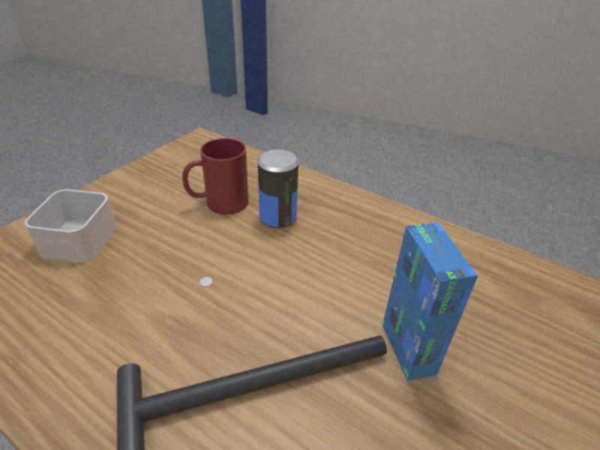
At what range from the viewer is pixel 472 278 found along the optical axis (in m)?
0.424

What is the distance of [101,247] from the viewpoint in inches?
27.13

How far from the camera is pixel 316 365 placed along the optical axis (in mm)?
514

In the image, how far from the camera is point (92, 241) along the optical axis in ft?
2.171

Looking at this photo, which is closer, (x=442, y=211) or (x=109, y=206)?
(x=109, y=206)

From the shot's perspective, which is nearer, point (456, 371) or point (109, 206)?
point (456, 371)

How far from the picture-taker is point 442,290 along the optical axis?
426 mm

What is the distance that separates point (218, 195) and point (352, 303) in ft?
0.979

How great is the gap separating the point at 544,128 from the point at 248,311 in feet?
8.004

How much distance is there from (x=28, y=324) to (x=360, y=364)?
17.25 inches

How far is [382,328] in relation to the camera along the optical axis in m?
0.587

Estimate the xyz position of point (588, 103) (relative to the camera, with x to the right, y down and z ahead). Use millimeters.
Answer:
(1531, -643, 2297)

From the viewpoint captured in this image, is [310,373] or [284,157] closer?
[310,373]

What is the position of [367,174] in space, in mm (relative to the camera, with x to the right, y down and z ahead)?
(347, -262, 2239)

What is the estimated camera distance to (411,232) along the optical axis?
471 millimetres

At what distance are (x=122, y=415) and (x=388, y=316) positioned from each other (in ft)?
1.084

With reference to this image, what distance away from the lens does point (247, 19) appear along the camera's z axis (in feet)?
7.991
